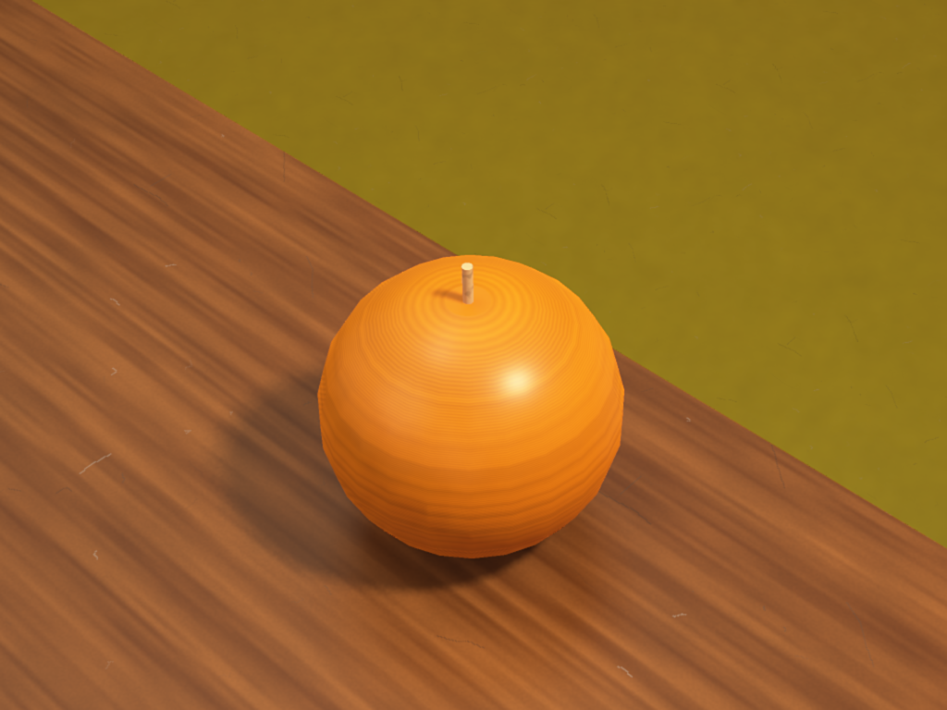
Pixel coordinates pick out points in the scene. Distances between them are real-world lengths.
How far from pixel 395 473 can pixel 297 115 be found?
162.5 cm

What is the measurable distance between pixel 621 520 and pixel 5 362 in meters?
0.18

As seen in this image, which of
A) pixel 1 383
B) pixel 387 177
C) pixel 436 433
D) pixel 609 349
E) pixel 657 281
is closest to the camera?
pixel 436 433

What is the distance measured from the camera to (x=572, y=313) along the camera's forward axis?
1.243ft

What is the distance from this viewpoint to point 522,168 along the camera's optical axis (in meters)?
1.86

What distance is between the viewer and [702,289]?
5.607ft

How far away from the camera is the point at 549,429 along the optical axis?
14.33 inches

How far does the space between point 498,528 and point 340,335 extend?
0.194ft

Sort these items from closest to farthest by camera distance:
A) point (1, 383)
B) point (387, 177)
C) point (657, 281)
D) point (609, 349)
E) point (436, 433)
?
1. point (436, 433)
2. point (609, 349)
3. point (1, 383)
4. point (657, 281)
5. point (387, 177)

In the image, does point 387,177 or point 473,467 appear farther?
point 387,177

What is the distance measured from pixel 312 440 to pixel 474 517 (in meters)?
0.08

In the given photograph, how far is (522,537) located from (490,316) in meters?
0.05

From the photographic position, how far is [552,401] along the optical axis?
364 mm

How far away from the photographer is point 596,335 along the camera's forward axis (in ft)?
1.25

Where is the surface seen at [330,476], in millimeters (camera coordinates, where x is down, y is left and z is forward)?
(32, 37, 425)

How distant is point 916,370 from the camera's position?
1.62 meters

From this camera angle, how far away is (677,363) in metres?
1.63

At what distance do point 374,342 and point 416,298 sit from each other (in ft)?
0.05

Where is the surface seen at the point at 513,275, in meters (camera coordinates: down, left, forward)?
(-0.019, -0.009, 0.381)

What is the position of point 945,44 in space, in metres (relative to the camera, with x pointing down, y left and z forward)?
(-0.385, -0.586, 2.033)

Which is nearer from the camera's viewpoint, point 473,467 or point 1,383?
point 473,467

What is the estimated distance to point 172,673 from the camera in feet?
1.25

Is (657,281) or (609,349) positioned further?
(657,281)
